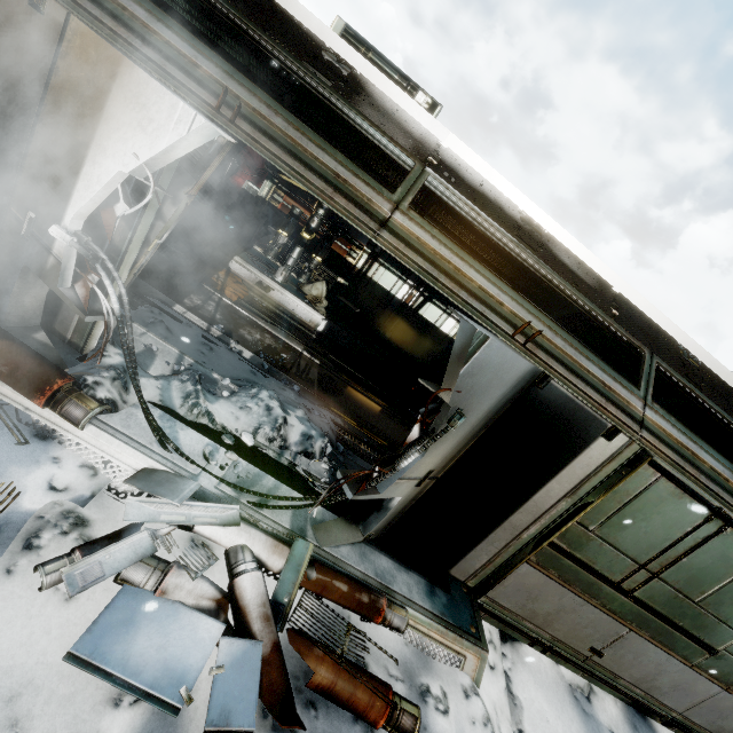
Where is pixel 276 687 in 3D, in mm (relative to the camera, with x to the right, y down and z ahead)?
(-634, 2267, 2586)

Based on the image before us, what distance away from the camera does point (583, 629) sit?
469 centimetres

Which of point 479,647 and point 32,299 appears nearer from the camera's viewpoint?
point 32,299

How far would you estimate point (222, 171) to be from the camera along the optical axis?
1191 centimetres

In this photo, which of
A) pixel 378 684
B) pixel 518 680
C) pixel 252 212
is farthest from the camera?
pixel 252 212

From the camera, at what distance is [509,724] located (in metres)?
3.95

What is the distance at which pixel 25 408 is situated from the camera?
10.4ft

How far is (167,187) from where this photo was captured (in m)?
3.44

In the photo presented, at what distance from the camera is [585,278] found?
5.68 m

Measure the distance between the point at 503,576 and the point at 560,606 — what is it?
0.85m

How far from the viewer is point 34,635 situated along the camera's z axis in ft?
7.69

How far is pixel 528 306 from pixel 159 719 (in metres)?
4.56

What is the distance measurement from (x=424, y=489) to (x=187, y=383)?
2.98 metres

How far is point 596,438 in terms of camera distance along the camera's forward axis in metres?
3.91

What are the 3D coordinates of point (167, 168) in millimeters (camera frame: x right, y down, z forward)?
(-1752, -1741, 3230)

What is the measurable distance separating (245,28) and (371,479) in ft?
16.3

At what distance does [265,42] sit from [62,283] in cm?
304

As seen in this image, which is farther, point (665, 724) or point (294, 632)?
point (665, 724)

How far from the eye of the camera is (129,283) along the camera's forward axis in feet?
12.7

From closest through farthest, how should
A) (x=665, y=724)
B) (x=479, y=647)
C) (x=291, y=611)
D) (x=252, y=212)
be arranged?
(x=291, y=611) → (x=479, y=647) → (x=665, y=724) → (x=252, y=212)

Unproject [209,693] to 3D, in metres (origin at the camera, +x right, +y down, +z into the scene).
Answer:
(-1.12, 2.33, 2.61)

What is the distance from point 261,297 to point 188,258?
6.37 feet

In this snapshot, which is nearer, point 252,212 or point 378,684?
point 378,684
